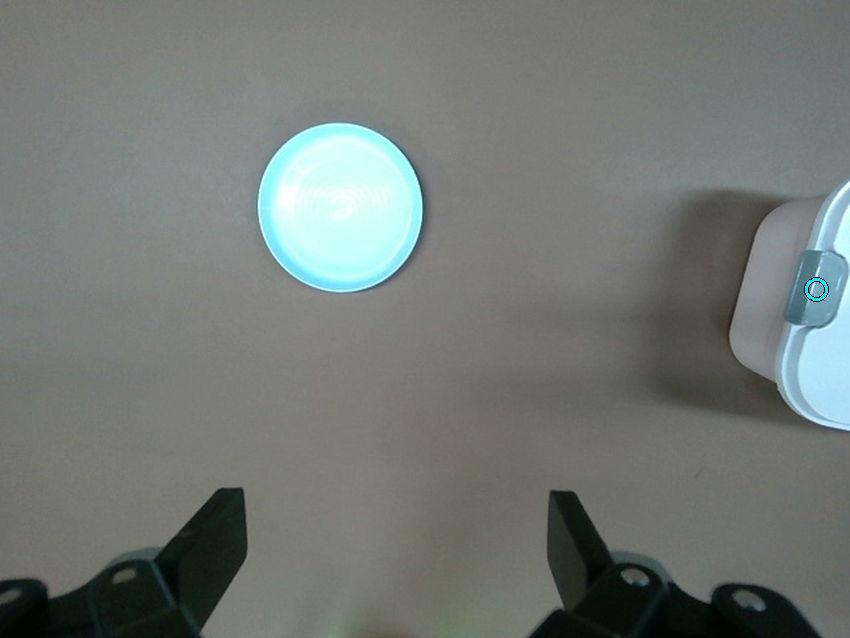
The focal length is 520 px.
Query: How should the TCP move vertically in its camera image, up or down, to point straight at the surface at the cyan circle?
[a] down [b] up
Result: [b]
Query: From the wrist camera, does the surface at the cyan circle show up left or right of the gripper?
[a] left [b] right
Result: [b]
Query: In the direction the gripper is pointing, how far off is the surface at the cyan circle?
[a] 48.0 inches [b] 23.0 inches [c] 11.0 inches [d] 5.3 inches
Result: [c]
